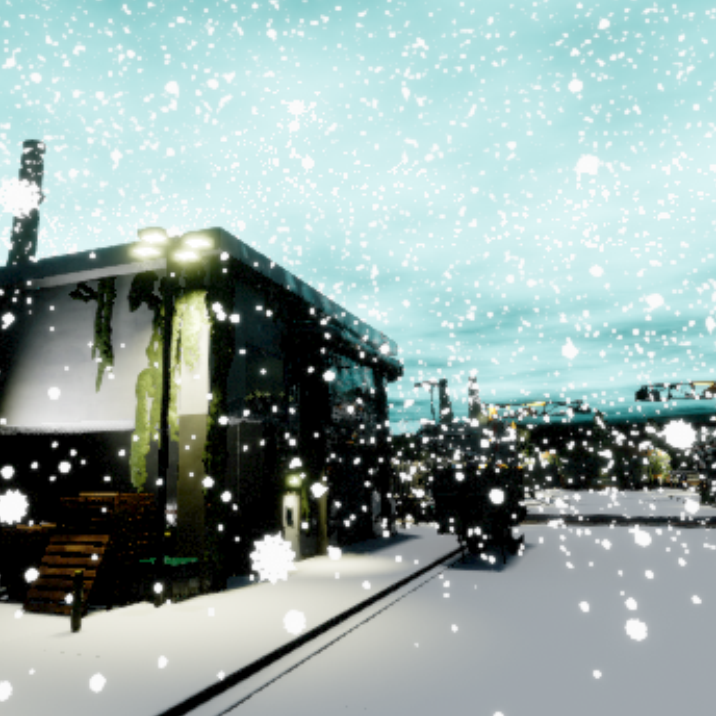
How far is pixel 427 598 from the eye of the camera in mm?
20916

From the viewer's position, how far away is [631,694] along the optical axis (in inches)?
485

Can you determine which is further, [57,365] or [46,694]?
[57,365]

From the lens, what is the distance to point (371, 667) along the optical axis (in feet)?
44.3

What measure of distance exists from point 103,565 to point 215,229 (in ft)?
32.8

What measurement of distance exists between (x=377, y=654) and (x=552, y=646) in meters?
3.70

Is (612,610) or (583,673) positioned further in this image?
(612,610)

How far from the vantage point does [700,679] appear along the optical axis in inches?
522

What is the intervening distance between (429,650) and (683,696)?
452cm

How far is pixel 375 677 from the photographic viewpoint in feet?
42.1

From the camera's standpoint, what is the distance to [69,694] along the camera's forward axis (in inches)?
412

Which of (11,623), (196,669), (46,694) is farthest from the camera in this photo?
(11,623)

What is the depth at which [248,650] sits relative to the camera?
43.8 ft

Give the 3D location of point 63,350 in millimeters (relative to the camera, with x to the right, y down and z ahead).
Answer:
(-10549, -269, 22635)

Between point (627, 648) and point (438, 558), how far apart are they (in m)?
12.9

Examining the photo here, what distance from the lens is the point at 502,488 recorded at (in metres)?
30.2

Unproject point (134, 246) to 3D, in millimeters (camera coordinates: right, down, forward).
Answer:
(-6822, -3362, 19075)

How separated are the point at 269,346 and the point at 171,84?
20.2 meters

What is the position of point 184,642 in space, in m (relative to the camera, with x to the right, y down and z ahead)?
(-3.58, 5.54, 13.88)

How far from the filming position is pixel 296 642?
14.4 m

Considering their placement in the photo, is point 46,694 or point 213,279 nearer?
point 46,694

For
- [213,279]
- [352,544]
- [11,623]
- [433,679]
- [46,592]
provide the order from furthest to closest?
[352,544]
[213,279]
[46,592]
[11,623]
[433,679]

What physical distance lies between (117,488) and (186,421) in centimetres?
759
